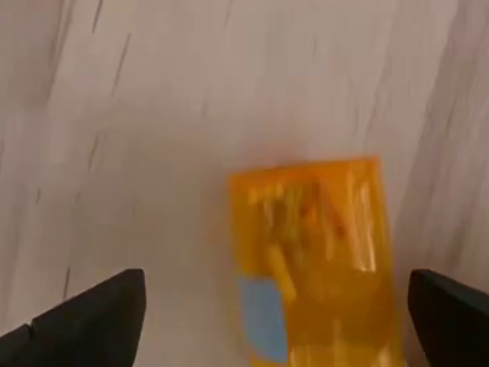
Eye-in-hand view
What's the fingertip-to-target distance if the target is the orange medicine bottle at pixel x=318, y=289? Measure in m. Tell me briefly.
Looks like 0.013 m.
